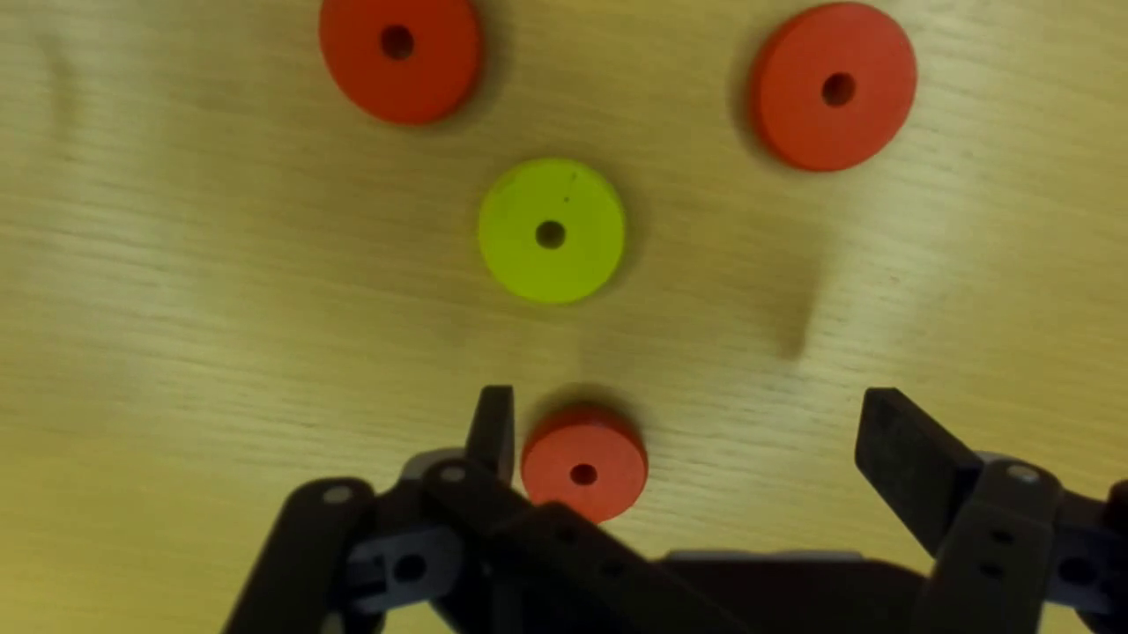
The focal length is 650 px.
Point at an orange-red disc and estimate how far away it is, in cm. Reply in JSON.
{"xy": [585, 454], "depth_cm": 18.4}
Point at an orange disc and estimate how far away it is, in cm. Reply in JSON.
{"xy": [832, 86], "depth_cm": 15.1}
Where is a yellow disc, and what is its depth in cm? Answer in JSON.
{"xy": [550, 221], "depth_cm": 16.3}
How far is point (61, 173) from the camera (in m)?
0.166
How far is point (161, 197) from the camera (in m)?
0.168
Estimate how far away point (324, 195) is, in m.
0.168
